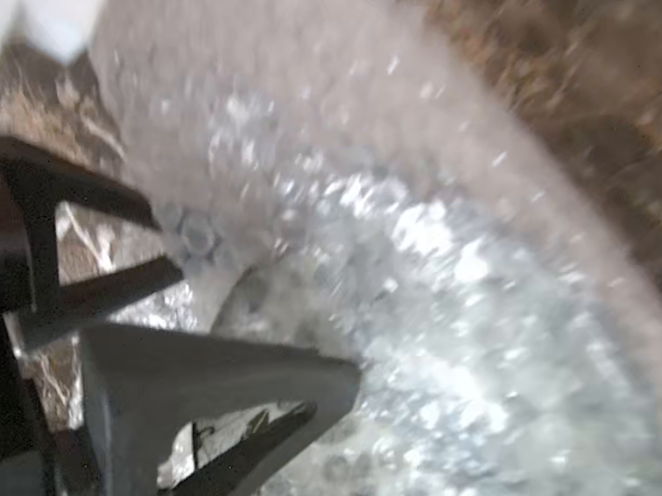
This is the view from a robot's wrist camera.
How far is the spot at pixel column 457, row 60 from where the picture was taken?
roughly 18.9 cm
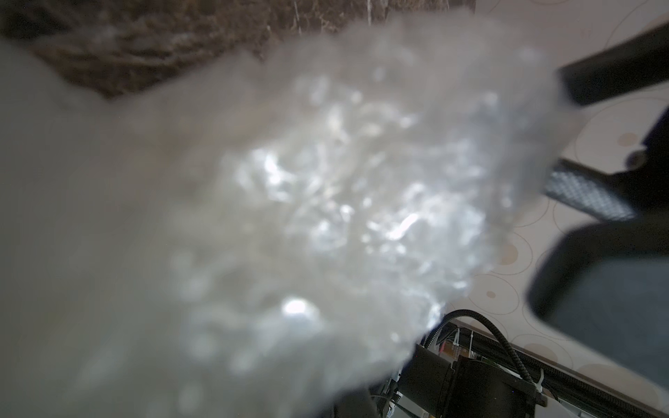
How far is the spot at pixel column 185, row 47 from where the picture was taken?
roughly 7.7 cm
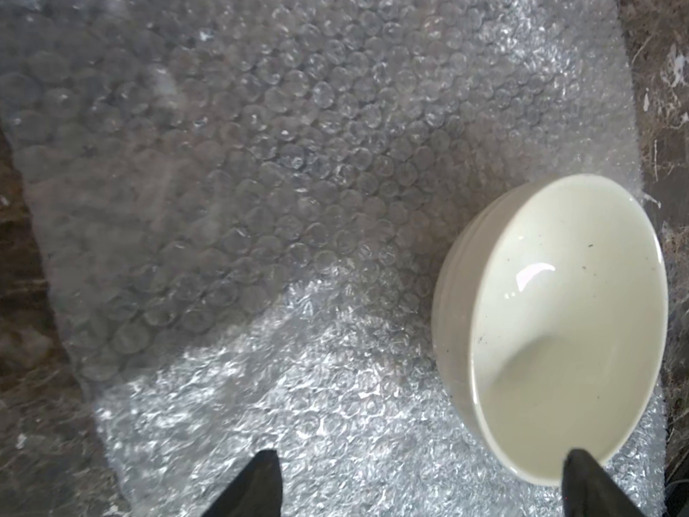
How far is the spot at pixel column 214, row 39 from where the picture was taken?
roughly 15.8 cm
